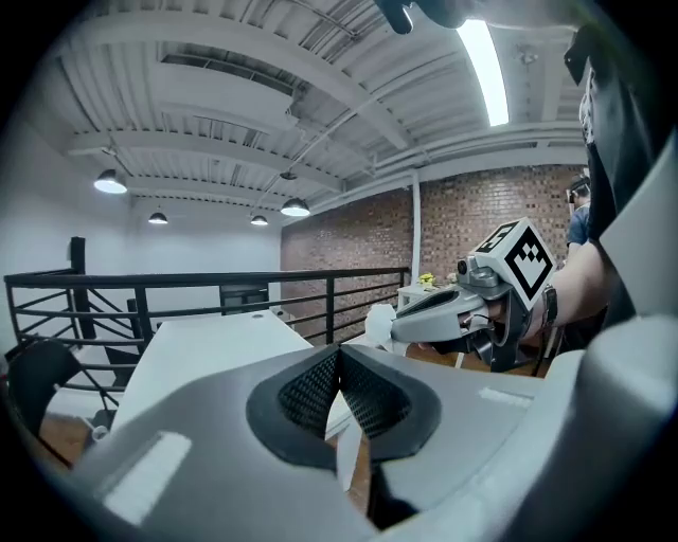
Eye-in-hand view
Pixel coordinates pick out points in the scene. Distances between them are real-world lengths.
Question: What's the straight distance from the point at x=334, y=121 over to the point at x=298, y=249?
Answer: 4.01 meters

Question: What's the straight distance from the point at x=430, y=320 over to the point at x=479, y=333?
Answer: 0.07 meters

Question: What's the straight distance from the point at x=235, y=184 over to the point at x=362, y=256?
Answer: 3.71 meters

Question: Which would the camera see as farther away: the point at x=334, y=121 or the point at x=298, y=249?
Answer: the point at x=298, y=249

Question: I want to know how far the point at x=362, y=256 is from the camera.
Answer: 3.21 meters

